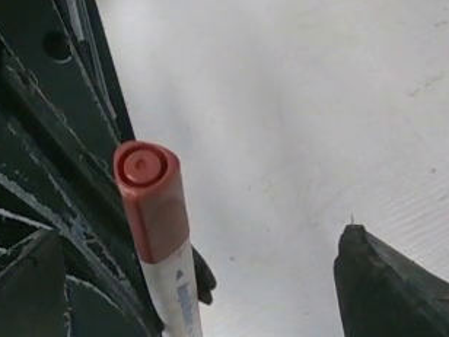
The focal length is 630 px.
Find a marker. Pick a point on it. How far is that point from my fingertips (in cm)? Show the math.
Where the fingertips would meet: at (199, 242), depth ≈ 14.9 cm
Marker: at (146, 162), depth ≈ 11.5 cm
Ahead = object depth − fingertip depth = 11.5 − 14.9 = -3.4 cm
Right of the fingertips ≈ -0.9 cm
Down from the fingertips ≈ -1.9 cm
Straight-line distance = √(ahead² + right² + down²) = √((-3.4)² + (-0.9)² + (-1.9)²) = 4.0 cm
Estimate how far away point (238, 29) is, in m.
0.49
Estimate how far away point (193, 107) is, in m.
0.48
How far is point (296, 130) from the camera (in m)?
0.42
